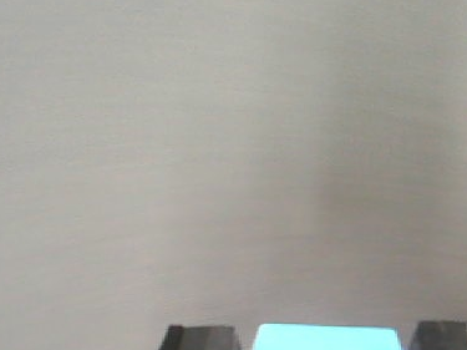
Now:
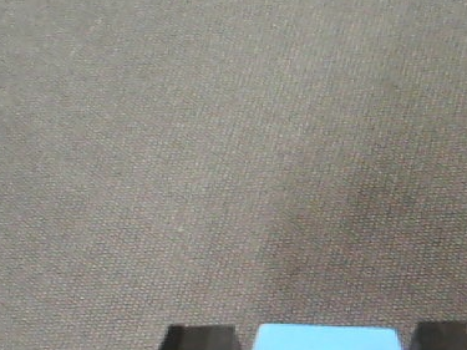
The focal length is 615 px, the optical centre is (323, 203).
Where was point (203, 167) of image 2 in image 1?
[40, 224]
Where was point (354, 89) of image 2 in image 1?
[194, 116]
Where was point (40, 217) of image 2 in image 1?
out of view
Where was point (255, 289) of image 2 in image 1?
[112, 348]
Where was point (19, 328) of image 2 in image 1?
out of view
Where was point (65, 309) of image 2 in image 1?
out of view
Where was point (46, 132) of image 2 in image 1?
out of view
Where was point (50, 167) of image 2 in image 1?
out of view
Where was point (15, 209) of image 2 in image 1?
out of view
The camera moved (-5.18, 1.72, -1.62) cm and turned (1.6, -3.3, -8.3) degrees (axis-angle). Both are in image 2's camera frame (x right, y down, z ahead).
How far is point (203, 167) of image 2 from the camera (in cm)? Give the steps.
Same point in image 1: (40, 224)
Lens distortion: small
Without the rotation = (40, 224) rotated by (-1.6, 3.3, 8.3) degrees = (80, 203)
Parallax in x = 80 − 203 = -123 px
Pixels from centre = 80 − 323 = -243 px
Depth = (focal length × move right − pixels from centre × move ahead) ÷ parallax = (615 × (-5.18) − (-243) × (-1.62)) ÷ (-123) = (-3185.7 − 393.66) ÷ (-123) = -3579.36 ÷ (-123) = 29.1 cm
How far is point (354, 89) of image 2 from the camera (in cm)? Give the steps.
Same point in image 1: (194, 116)
Lens distortion: small
Without the rotation = (194, 116) rotated by (-1.6, 3.3, 8.3) degrees = (243, 119)
Parallax in x = 243 − 354 = -111 px
Pixels from centre = 243 − 323 = -80 px
Depth = (focal length × move right − pixels from centre × move ahead) ÷ parallax = (615 × (-5.18) − (-80) × (-1.62)) ÷ (-111) = (-3185.7 − 129.6) ÷ (-111) = -3315.3 ÷ (-111) = 29.9 cm
